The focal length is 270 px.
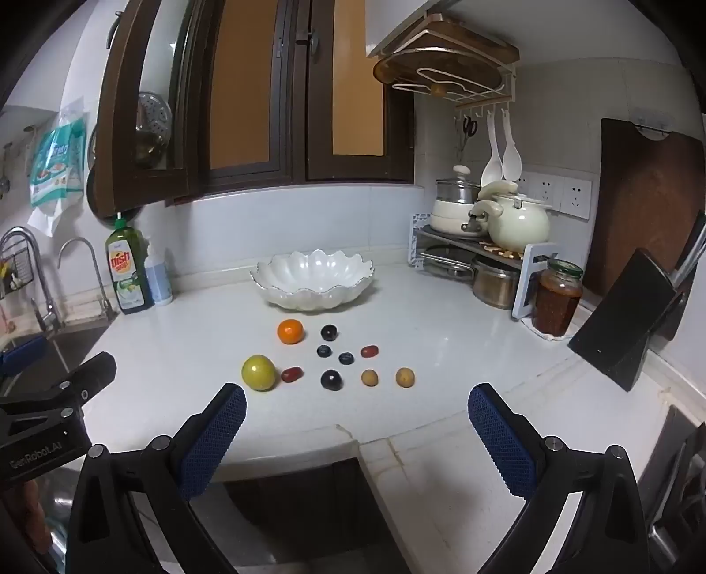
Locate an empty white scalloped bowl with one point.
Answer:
(314, 283)

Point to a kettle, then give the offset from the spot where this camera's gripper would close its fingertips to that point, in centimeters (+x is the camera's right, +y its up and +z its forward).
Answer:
(518, 221), offset (34.2, 21.1, 35.7)

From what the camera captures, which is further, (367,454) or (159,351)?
(159,351)

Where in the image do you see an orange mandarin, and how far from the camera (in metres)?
(290, 331), 0.443 metres

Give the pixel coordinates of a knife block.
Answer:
(626,317)

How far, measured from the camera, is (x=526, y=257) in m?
0.444

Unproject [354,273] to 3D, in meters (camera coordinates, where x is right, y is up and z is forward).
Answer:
(-0.006, 0.074, 0.675)

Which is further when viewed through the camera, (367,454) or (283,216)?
(283,216)

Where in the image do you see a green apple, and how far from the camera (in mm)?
[259,372], 331 mm

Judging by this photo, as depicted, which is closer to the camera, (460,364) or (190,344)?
(460,364)

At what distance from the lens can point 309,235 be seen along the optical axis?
2.450ft

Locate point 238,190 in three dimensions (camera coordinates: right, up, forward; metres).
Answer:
(-0.342, 0.327, 0.682)

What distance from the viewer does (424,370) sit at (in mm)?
392

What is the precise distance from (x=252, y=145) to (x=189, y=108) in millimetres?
262

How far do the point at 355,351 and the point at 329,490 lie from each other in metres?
0.225

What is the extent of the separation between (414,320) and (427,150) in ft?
1.840

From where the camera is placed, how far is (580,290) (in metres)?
0.401

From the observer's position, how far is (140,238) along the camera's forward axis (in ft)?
1.706

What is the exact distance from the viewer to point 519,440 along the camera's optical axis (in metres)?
0.067

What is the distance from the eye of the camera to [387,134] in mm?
748

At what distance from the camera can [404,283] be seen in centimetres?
70.7

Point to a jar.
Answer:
(555,304)

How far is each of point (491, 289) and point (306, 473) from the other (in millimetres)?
530
